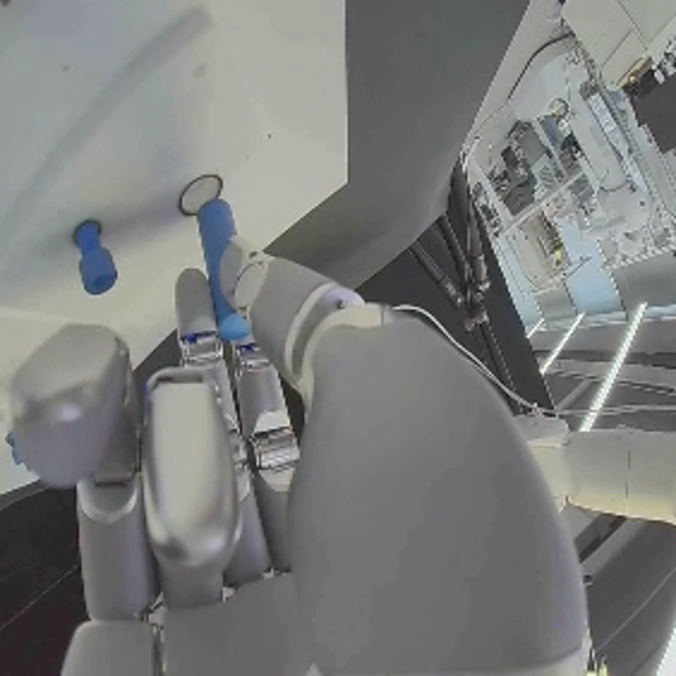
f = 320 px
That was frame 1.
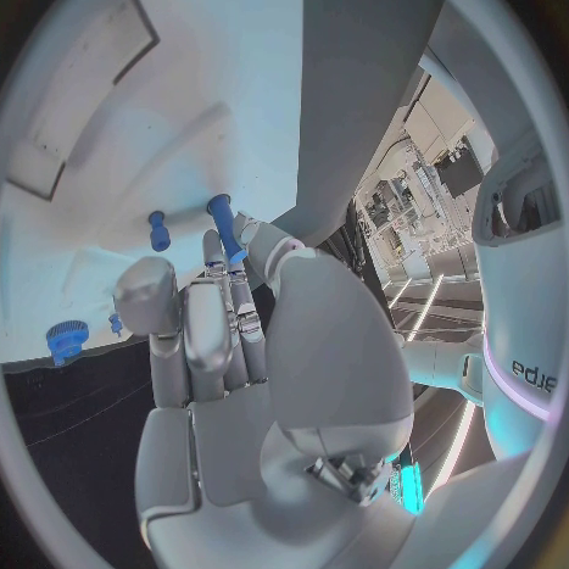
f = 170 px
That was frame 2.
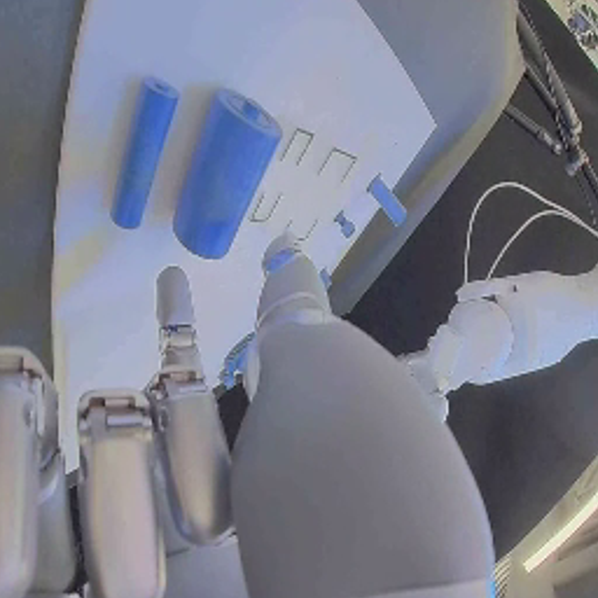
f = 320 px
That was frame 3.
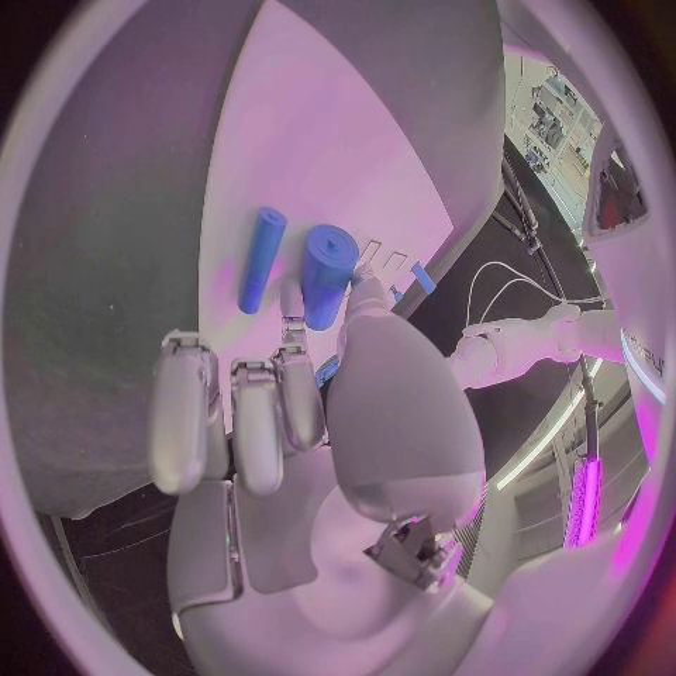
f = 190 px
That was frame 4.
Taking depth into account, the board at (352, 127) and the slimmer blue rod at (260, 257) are 7.1 cm apart.
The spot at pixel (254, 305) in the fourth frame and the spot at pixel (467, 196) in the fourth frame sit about 35.5 cm from each other.
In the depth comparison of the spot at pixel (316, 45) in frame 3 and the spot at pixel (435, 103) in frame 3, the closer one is the spot at pixel (316, 45) in frame 3.
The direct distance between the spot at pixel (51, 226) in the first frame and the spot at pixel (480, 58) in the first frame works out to 27.1 cm.
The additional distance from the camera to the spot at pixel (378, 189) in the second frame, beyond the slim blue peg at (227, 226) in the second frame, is 288.8 cm.
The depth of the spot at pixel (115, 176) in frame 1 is 9.4 cm.
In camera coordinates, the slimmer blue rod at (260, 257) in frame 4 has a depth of 8.5 cm.
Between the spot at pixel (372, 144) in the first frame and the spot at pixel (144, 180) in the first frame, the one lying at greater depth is the spot at pixel (372, 144) in the first frame.
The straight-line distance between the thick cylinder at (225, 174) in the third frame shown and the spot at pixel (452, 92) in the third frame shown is 32.7 cm.
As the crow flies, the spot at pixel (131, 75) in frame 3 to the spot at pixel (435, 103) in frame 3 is 32.6 cm.
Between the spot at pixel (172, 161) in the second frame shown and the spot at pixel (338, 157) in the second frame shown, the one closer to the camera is the spot at pixel (172, 161) in the second frame shown.
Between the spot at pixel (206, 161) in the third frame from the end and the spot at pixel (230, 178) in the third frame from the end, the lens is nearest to the spot at pixel (206, 161) in the third frame from the end.
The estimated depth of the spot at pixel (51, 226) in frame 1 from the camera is 8.7 cm.
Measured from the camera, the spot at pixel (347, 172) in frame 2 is 23.6 cm away.
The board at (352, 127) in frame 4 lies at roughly 7.4 cm from the camera.
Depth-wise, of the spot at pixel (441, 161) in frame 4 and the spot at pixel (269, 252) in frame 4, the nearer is the spot at pixel (269, 252) in frame 4.
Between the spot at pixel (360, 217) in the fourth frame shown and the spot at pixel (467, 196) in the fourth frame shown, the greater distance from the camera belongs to the spot at pixel (467, 196) in the fourth frame shown.
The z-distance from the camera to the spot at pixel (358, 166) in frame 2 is 23.8 cm.
